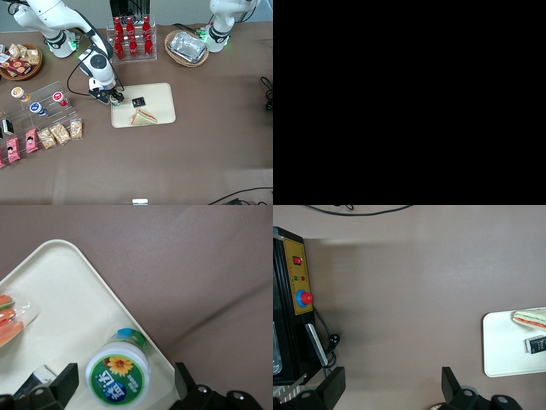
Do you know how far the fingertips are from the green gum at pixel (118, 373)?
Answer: 2.1 centimetres.
